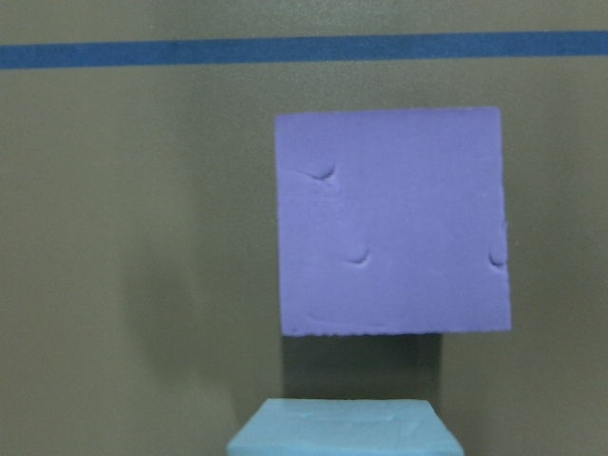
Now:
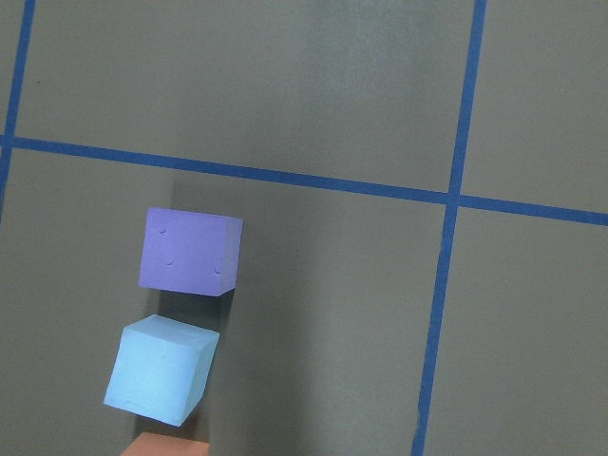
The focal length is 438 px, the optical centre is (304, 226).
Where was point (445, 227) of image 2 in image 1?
out of view
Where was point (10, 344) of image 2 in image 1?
out of view
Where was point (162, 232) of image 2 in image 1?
[325, 175]
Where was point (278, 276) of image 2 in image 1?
[534, 259]
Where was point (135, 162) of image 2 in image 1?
[181, 62]
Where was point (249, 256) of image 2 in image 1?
hidden
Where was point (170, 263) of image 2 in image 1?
[361, 258]
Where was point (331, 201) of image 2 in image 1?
out of view
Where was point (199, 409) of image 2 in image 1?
out of view
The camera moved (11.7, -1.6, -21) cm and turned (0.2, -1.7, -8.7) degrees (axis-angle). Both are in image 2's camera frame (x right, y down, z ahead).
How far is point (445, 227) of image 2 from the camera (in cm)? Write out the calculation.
Match in image 1: out of view, so can't triangulate
Depth ≈ 37.7 cm
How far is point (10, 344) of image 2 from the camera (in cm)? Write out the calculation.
Match in image 1: out of view, so can't triangulate
Depth ≈ 39.5 cm
